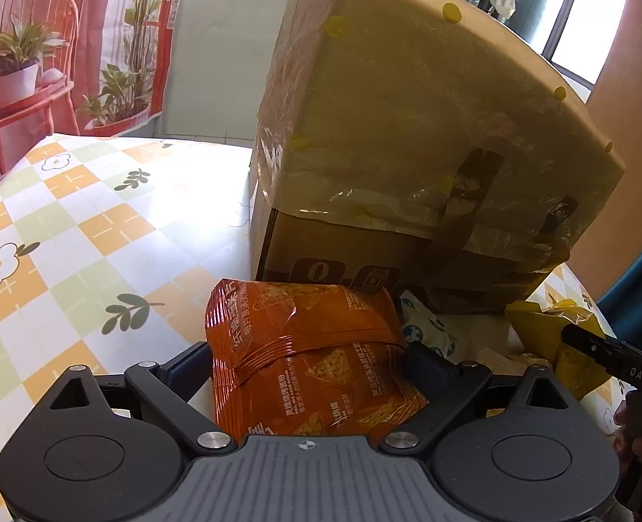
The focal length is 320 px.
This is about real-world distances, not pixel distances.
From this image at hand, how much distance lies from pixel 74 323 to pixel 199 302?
0.094 meters

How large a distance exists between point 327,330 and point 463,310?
19.3cm

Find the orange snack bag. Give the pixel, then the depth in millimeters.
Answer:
(309,354), 127 millimeters

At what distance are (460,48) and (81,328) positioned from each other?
0.270 meters

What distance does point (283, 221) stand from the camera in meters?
0.176

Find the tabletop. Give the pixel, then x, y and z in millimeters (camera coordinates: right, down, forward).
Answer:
(79, 247), at (-198, -13, 206)

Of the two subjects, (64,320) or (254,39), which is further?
(254,39)

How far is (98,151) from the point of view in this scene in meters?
0.312

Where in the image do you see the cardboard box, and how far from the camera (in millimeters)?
(420, 153), 155 millimeters

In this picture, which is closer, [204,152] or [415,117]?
[415,117]

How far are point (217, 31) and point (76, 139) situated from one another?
119.9cm

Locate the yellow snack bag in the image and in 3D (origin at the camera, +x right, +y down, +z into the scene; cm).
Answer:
(544, 336), at (20.8, 6.8, 23.5)

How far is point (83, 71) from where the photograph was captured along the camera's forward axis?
627 millimetres

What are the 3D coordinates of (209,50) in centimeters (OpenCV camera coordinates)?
(-50.9, -98.8, 117.7)

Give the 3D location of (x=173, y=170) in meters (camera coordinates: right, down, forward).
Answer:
(-0.166, -0.104, 0.323)

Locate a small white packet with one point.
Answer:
(425, 324)

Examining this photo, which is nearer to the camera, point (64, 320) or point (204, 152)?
point (64, 320)

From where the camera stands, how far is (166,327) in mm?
189

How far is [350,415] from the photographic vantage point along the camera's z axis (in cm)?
11.6

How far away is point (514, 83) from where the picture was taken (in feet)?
0.415

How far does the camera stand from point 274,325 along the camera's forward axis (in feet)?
0.449

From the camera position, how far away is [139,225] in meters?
0.246
